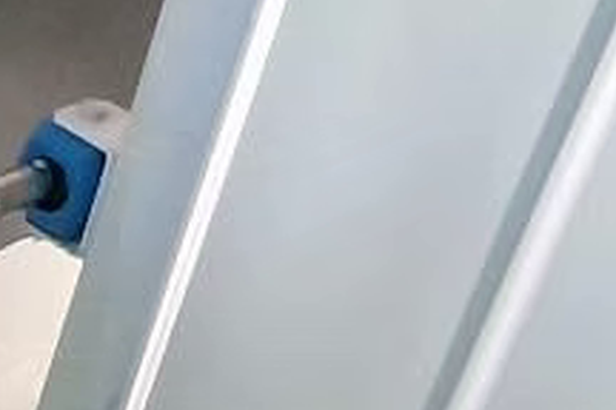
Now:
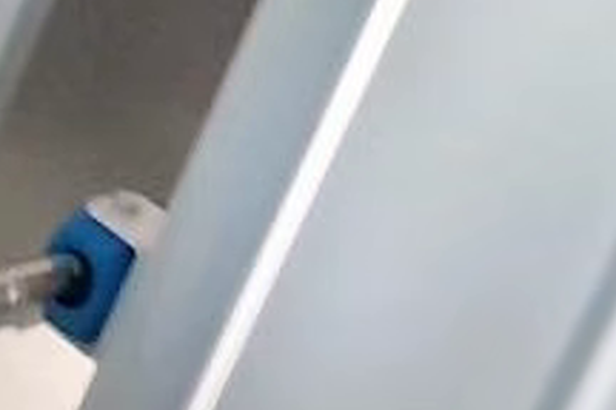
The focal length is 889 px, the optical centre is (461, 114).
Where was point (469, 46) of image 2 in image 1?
out of view
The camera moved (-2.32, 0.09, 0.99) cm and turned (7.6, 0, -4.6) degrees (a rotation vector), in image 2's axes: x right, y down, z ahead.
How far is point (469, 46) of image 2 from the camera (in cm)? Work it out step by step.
Same point in image 1: out of view, so can't triangulate
Estimated depth ≈ 28.2 cm
